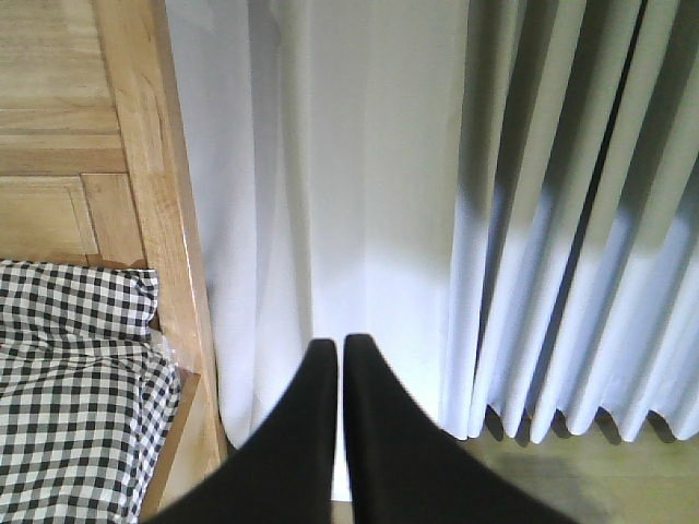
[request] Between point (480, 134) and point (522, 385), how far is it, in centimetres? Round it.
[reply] Approximately 57 cm.
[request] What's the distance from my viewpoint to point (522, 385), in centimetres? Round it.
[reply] Approximately 115 cm.
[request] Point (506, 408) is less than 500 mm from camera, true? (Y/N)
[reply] N.
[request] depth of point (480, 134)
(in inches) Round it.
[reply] Approximately 35 in.
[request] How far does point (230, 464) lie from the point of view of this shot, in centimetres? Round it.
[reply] Approximately 7 cm.
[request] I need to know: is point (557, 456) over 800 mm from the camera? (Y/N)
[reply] Y.
